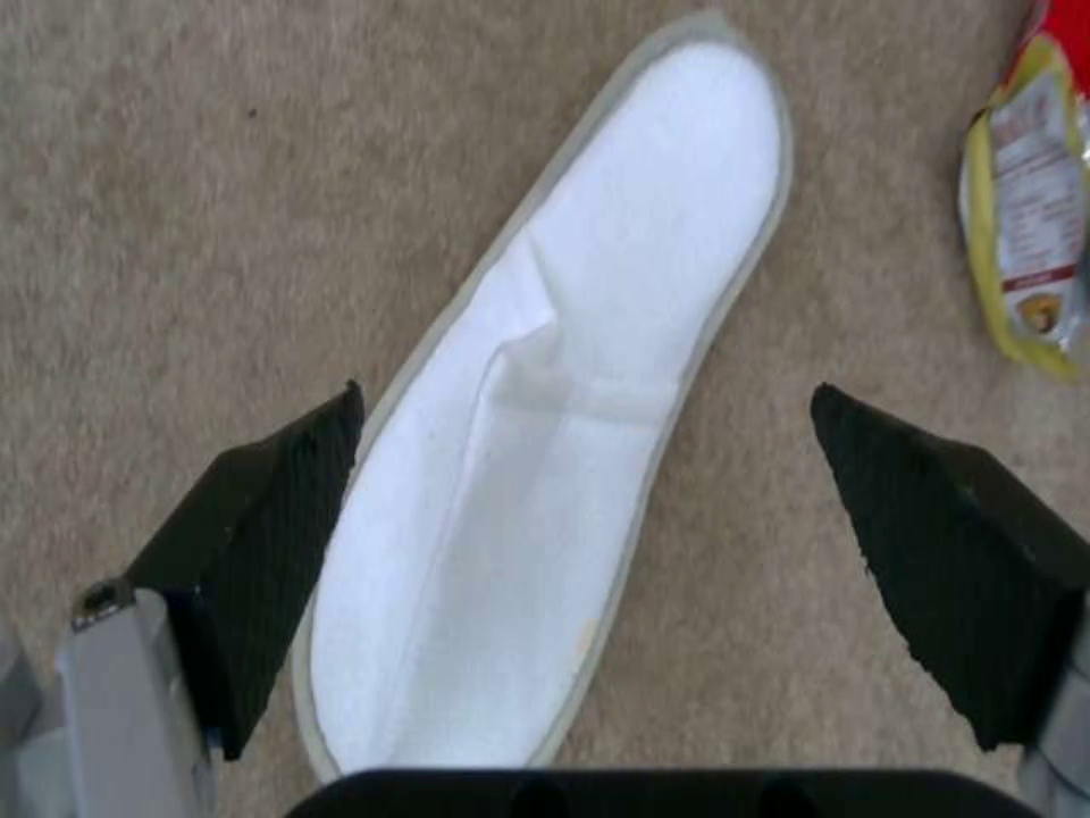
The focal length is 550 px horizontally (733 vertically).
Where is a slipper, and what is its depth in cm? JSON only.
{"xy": [460, 617], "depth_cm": 20.0}
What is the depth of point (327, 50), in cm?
22.9
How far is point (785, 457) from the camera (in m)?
0.254
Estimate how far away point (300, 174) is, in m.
0.223
